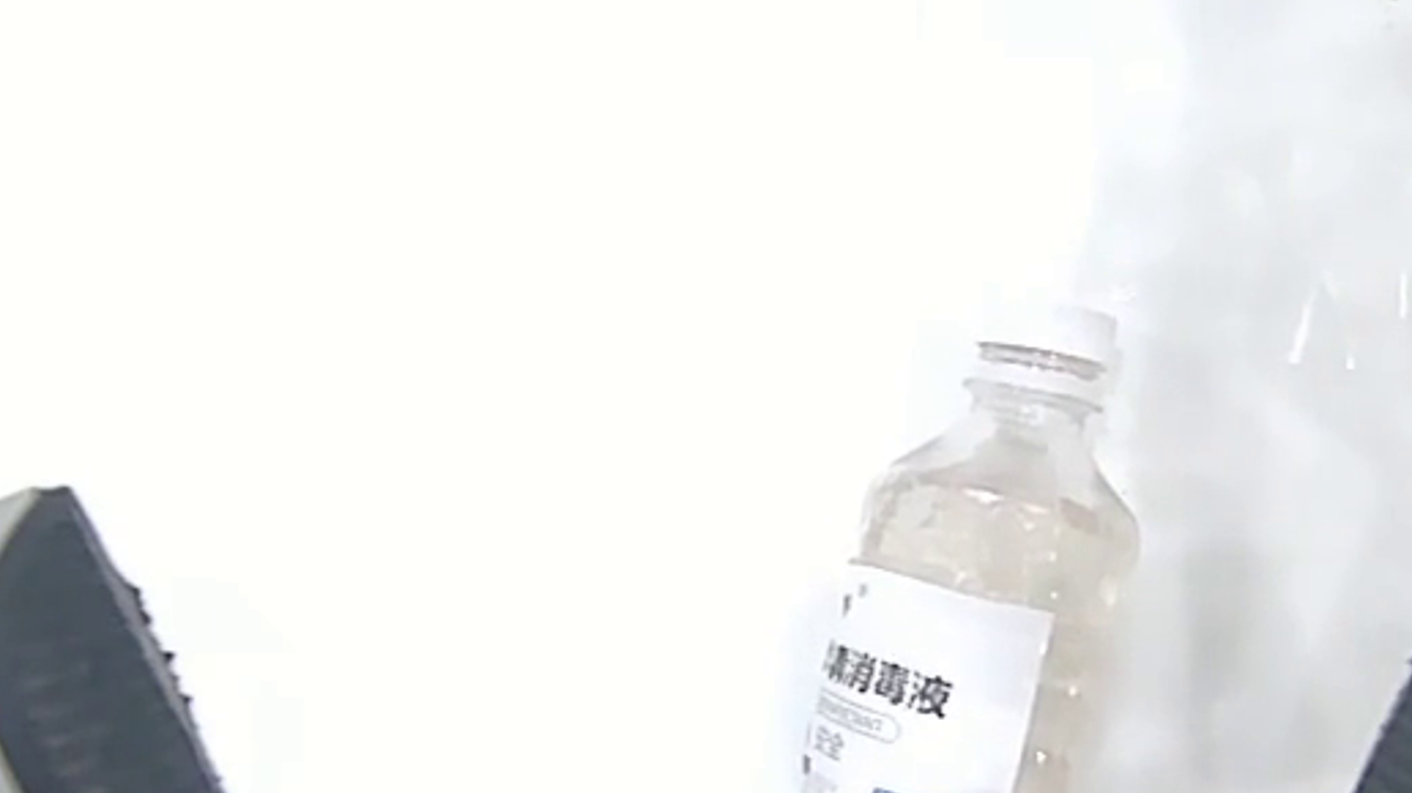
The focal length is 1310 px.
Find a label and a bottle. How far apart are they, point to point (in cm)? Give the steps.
Label: pixel (907, 767), depth: about 26.8 cm
Bottle: pixel (981, 597), depth: about 26.9 cm
Difference in the image plane: about 3.8 cm
Depth difference = 26.9 - 26.8 = 0.1 cm
Total distance = sqrt(difference in the image plane^2 + depth difference^2) = sqrt(3.8^2 + 0.1^2) = 3.8 cm
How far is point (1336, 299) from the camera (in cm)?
32.5
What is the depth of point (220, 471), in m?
0.354
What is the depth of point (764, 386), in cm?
34.0
